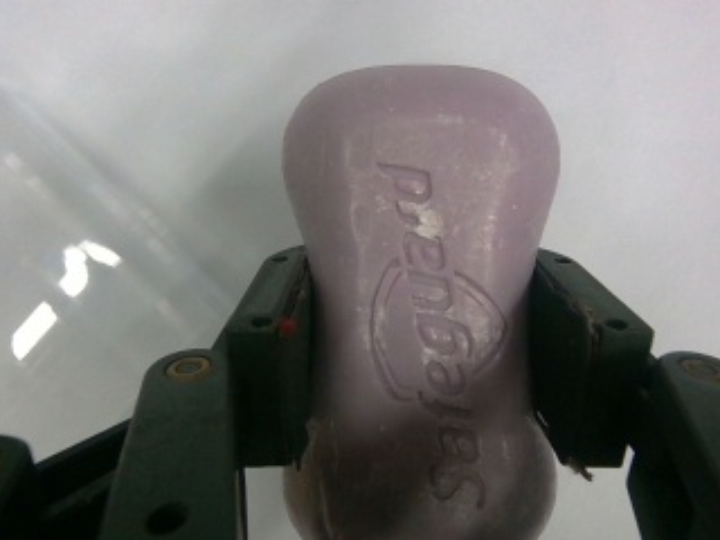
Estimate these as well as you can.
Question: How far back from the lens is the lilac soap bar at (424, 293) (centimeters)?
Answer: 7.7

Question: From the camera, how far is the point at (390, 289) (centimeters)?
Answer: 7.7

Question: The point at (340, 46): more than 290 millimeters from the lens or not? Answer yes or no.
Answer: no

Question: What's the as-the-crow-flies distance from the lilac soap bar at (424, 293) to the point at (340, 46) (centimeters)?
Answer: 10.4

